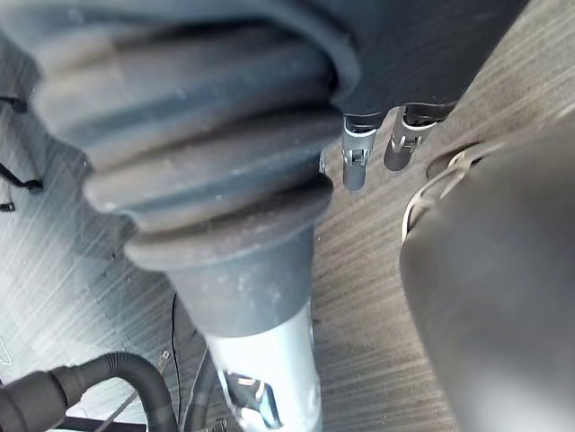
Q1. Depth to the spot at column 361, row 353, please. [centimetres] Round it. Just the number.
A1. 72

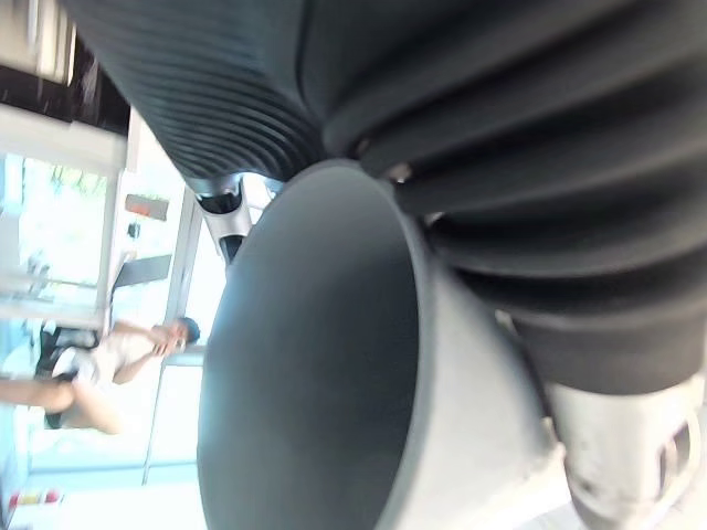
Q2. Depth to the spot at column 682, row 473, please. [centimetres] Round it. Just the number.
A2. 8

